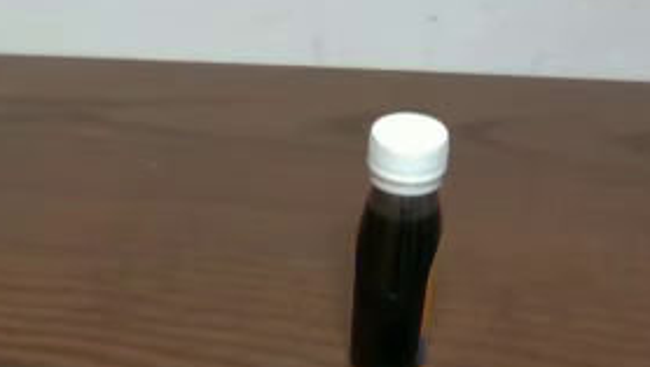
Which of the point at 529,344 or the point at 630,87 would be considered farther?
the point at 630,87

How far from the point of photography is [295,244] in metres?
0.416

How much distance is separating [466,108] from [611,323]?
23.2 cm

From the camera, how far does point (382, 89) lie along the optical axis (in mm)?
586

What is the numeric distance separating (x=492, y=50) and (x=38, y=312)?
390 millimetres

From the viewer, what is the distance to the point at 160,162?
0.489m

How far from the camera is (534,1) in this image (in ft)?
1.876

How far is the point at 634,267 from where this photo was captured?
15.81 inches

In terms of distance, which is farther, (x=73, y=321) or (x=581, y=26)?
(x=581, y=26)

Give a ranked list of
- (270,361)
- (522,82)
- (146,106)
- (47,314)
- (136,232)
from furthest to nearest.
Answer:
(522,82) > (146,106) > (136,232) > (47,314) > (270,361)

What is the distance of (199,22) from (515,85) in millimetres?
252

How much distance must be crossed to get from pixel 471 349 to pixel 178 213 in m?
0.186

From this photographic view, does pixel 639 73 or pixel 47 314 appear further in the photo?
pixel 639 73

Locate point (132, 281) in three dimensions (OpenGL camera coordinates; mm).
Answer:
(-100, -51, -386)

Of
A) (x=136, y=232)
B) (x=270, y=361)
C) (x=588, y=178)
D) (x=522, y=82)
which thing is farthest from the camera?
(x=522, y=82)

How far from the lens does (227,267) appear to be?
15.62 inches

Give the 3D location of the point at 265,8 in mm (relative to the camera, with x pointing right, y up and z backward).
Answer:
(-47, 136, -595)

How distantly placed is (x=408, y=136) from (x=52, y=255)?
22.3 cm

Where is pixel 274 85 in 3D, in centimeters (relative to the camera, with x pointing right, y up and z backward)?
(-4.0, 7.6, -59.3)

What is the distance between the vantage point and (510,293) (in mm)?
383

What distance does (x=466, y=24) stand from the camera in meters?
0.587

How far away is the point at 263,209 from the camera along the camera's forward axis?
445 mm

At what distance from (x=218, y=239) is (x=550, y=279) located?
0.582ft
